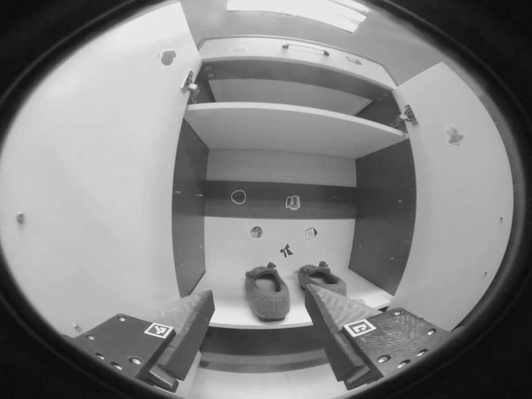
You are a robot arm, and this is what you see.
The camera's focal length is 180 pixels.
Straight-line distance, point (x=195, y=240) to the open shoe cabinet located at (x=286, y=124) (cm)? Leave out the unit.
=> 39.3
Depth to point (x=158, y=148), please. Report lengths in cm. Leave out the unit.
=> 19.1
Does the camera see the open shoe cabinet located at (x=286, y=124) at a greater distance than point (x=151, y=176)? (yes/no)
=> yes
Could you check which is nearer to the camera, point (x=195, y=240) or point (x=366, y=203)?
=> point (x=195, y=240)
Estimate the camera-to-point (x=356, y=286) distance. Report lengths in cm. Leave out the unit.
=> 40.8
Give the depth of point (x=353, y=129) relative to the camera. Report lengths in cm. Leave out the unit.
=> 34.9
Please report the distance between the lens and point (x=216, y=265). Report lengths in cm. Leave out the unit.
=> 52.2
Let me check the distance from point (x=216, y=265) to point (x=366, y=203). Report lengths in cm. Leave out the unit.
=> 53.7
